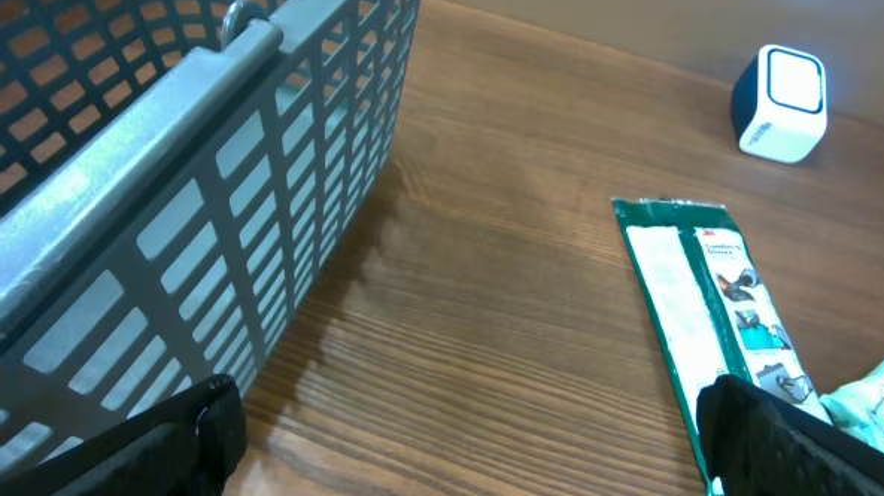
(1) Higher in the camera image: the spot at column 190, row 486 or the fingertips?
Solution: the fingertips
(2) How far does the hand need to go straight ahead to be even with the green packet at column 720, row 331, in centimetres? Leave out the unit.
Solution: 27.4
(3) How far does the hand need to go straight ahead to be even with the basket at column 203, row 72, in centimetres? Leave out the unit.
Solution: 7.2
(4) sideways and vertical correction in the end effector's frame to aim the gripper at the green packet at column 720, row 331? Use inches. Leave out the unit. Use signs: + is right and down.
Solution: [+8.5, +7.8]
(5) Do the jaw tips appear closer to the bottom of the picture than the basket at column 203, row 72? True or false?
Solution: true
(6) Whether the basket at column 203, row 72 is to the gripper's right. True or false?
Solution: false
